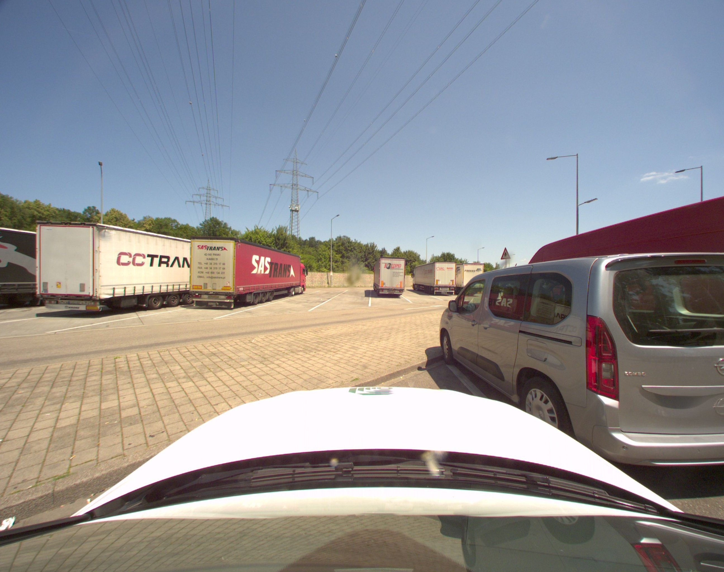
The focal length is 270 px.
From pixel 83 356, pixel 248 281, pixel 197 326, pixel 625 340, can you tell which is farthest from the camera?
pixel 248 281

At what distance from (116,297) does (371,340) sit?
13.1m

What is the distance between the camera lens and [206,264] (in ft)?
49.5

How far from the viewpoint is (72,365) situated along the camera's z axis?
4589 mm

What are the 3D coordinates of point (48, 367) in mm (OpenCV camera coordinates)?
(-5178, 1329, 4401)

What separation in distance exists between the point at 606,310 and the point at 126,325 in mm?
13891

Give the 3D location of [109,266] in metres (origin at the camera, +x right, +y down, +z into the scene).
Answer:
(-11.37, -0.80, 11.96)

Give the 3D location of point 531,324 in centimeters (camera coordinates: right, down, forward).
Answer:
(161, 39, 266)

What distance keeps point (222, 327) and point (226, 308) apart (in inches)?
274

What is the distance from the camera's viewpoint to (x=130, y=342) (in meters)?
7.04

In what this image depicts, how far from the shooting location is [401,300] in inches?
955

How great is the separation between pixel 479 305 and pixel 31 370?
7.02m

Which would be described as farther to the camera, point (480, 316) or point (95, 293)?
point (95, 293)

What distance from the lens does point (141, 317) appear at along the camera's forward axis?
40.1ft

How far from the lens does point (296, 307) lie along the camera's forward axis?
17.3 metres

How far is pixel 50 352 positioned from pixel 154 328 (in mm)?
3476

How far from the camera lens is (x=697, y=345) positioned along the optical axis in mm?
1974

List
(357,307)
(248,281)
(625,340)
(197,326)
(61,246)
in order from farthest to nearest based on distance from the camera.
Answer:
(357,307)
(248,281)
(61,246)
(197,326)
(625,340)

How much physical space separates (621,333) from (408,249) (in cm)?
7276

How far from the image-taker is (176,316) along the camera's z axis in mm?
12734

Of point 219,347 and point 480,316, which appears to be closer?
point 480,316

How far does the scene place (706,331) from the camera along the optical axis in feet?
6.52

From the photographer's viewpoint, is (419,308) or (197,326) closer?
(197,326)
